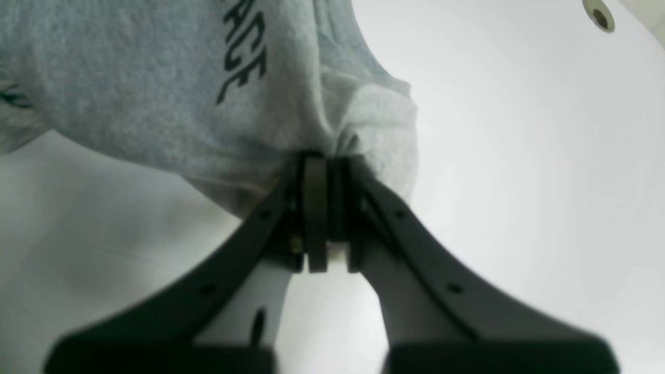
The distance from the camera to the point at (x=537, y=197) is 302 millimetres.
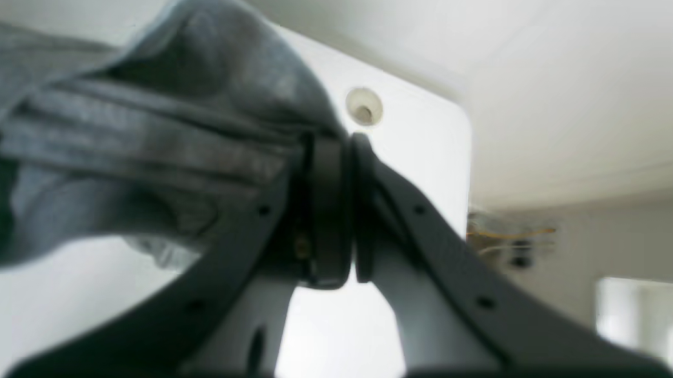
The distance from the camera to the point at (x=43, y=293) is 330 millimetres.
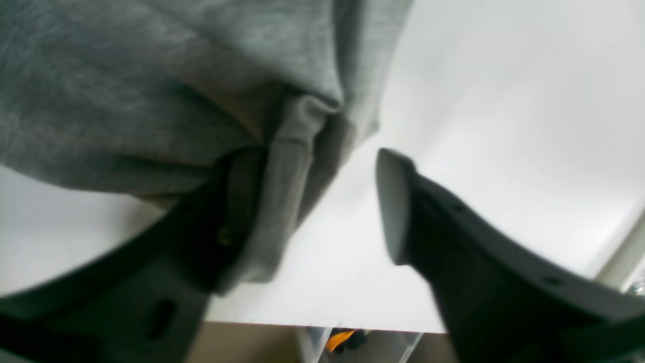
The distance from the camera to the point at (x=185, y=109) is 103 millimetres.
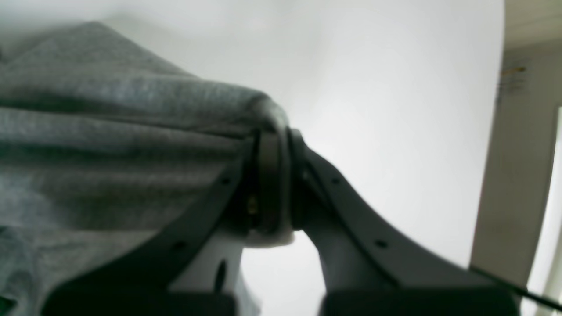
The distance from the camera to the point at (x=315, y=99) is 260 millimetres.
